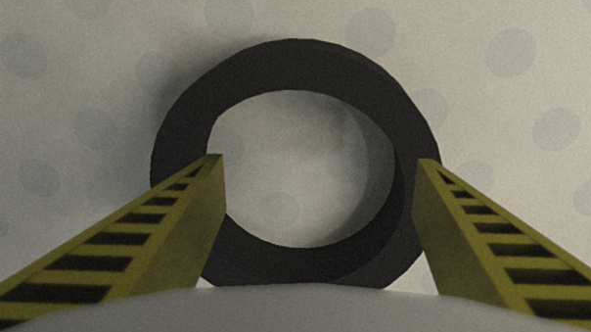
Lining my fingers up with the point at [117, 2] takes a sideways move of 7 centimeters to the left.
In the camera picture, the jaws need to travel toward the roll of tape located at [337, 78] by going up.
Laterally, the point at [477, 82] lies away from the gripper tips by 6 centimeters to the right.
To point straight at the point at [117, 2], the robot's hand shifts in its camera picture up.
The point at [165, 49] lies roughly 8 centimeters from the fingertips.
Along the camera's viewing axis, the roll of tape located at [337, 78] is 13 centimeters out.
